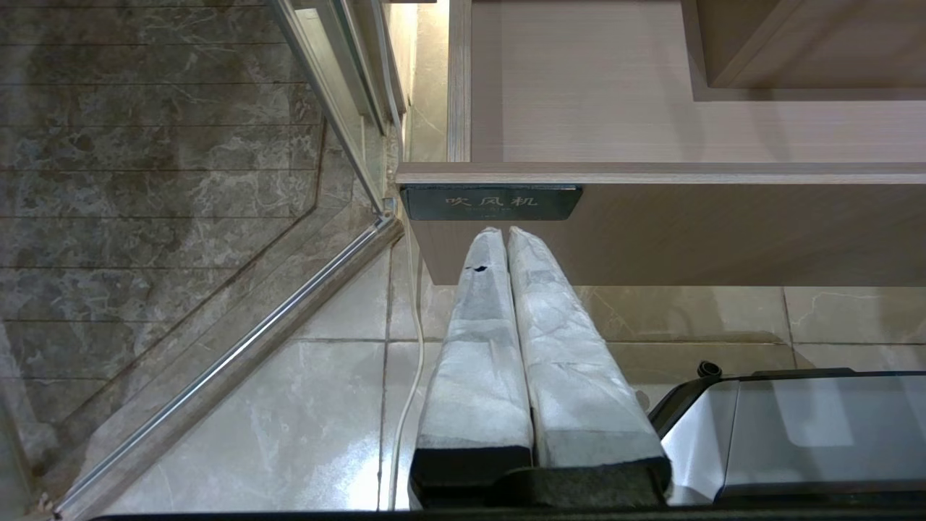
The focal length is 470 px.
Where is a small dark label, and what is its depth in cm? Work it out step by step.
Pixel: (435, 201)
Edge pixels: (404, 202), (576, 202)
Span in the image = 576 - 404 = 172 px
Physical span ≈ 9.9 cm
Depth = focal length * physical span / span in the image = 470 * 9.9 / 172 = 27.1 cm
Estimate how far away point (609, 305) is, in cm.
67.1
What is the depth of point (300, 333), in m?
0.656
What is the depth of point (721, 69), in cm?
44.8
